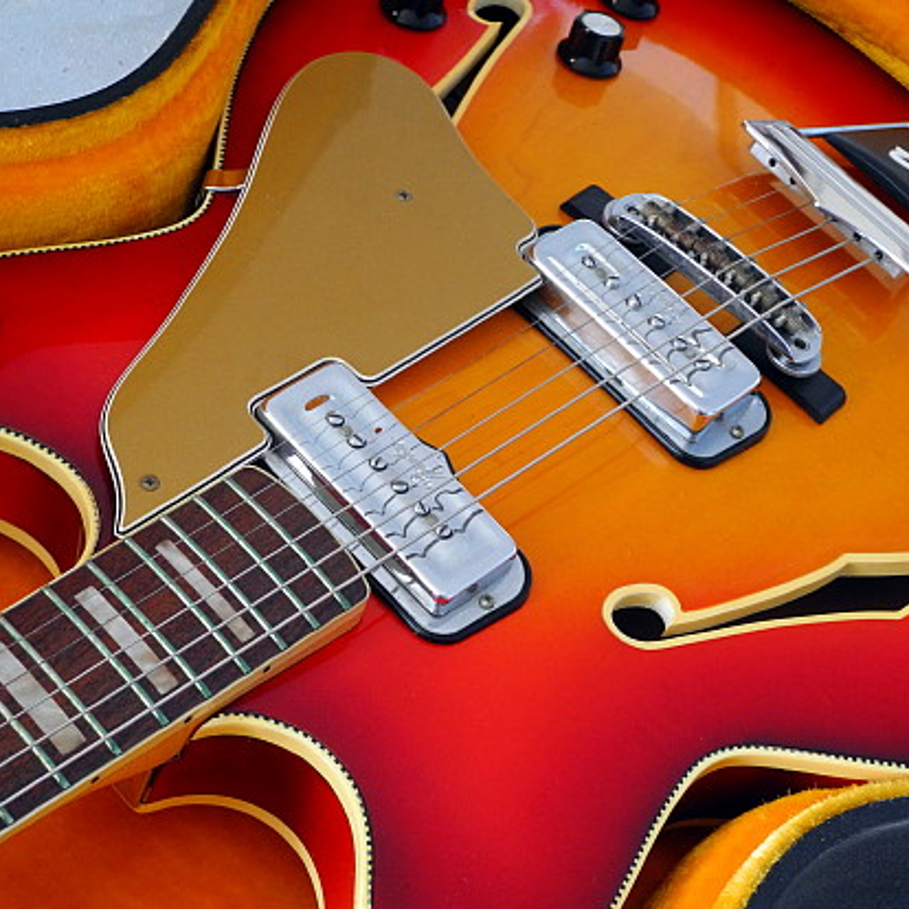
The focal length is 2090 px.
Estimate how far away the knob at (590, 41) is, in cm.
76.9
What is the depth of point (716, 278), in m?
0.684
